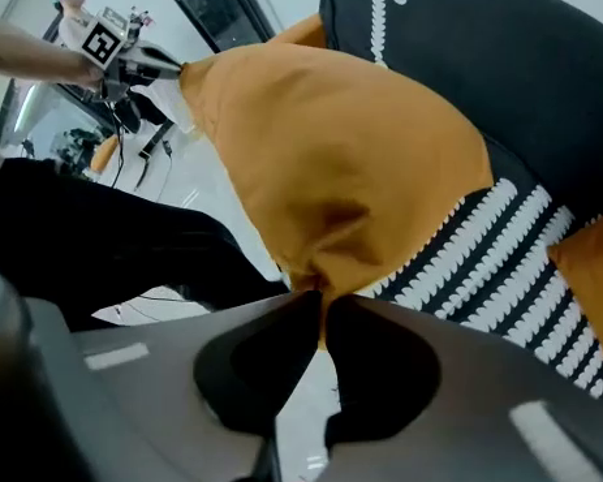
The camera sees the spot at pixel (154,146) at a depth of 1.994 meters.
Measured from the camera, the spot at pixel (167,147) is 1.856 meters away.
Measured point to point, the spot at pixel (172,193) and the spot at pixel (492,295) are 2.143 meters apart.
